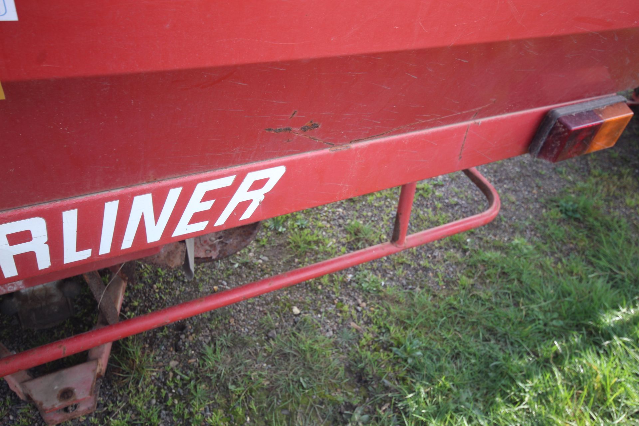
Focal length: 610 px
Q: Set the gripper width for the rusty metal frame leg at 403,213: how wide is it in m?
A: 0.026
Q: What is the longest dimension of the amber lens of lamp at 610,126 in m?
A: 0.124
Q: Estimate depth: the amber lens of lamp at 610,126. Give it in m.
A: 1.178
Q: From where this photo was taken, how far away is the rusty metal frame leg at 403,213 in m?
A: 1.203
